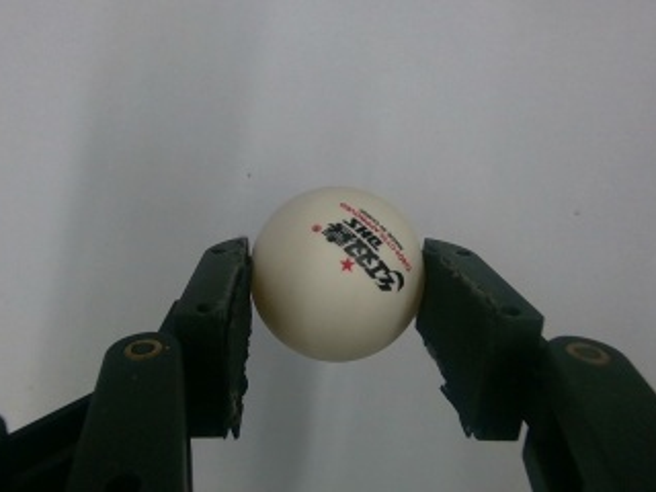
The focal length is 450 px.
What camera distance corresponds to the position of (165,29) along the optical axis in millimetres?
195

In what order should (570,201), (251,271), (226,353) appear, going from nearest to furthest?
(226,353) < (251,271) < (570,201)

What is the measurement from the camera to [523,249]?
0.181 m

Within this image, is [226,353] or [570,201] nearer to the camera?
[226,353]

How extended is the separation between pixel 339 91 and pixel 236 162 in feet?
0.174

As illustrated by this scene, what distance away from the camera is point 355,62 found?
18.9 centimetres

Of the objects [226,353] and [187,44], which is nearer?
[226,353]

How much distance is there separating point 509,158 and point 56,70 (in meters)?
0.205

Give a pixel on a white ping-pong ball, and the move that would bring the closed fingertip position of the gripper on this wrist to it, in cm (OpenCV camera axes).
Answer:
(337, 273), offset (0.0, -0.3, -3.5)

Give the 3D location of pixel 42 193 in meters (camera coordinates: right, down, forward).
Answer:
(-0.132, -0.024, 0.195)

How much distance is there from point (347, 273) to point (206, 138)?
136 millimetres

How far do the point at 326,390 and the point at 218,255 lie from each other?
110 mm

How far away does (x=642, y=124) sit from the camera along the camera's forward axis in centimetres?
18.1

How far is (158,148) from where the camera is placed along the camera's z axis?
0.632 ft

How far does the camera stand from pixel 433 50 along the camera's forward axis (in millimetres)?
187

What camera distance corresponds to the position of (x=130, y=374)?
6.0cm

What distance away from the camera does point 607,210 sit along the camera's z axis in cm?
18.0

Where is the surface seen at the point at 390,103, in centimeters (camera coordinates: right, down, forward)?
(2.6, -5.9, 18.7)
